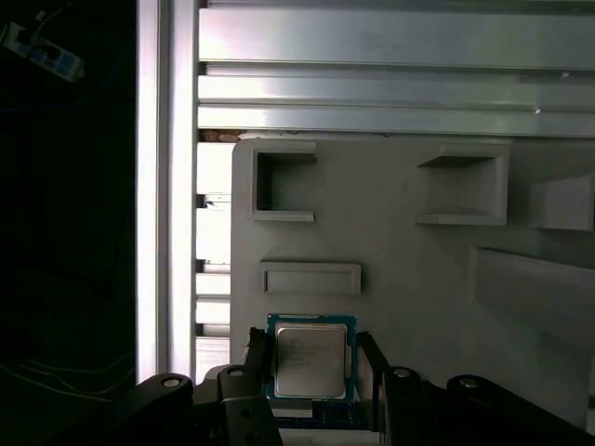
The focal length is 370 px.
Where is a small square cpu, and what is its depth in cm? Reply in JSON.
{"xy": [312, 362], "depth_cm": 15.4}
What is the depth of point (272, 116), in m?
0.221
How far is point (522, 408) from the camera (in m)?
0.091
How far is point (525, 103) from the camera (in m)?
0.218
